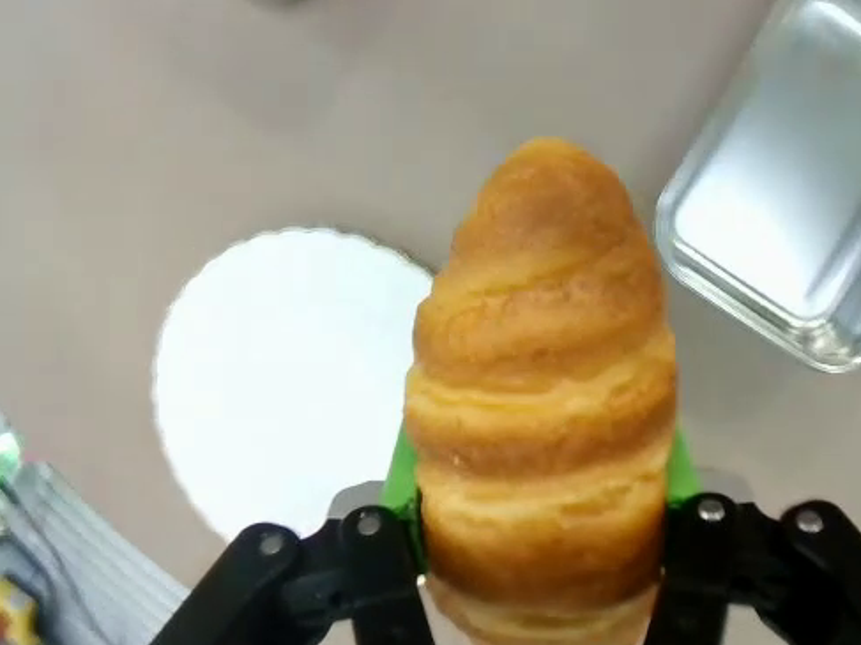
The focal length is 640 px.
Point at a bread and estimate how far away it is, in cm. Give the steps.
Location: (545, 375)
Opposite edges: (405, 394), (674, 394)
Apparent size = 674 - 405 = 269 px
Actual size ≈ 4.7 cm
Depth = focal length × actual size / apparent size = 640 × 4.7 / 269 = 11.2 cm
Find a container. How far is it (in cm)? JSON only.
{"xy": [824, 163], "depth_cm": 30.7}
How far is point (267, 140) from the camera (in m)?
0.344
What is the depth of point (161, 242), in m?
0.359
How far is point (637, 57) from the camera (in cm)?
31.6
